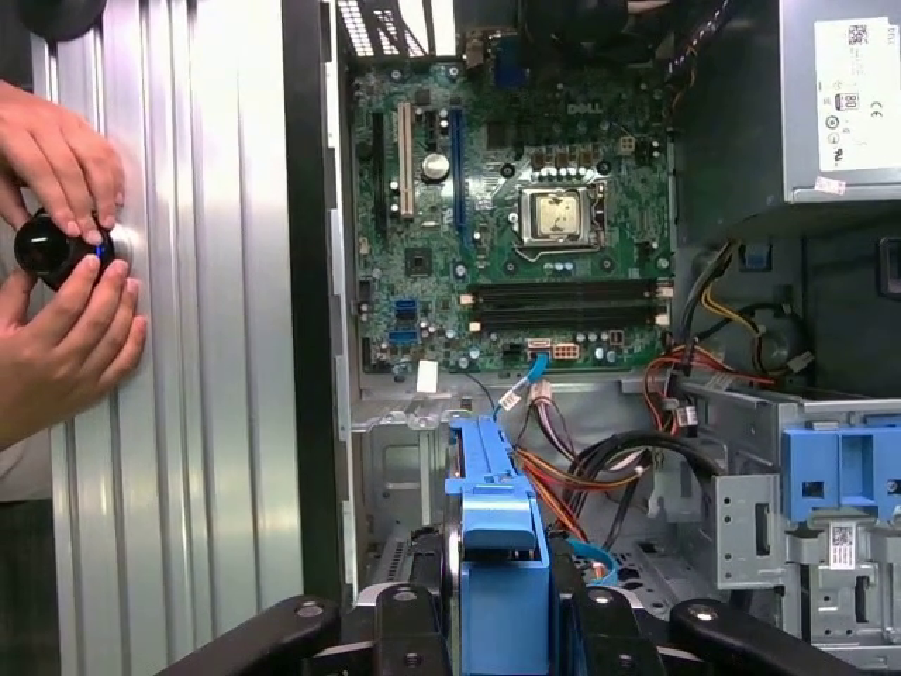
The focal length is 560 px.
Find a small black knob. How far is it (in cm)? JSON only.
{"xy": [48, 254], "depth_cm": 41.8}
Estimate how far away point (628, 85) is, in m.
0.431
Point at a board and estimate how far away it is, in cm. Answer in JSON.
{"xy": [577, 134], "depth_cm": 43.4}
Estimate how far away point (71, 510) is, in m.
0.470
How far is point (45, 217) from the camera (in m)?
0.418
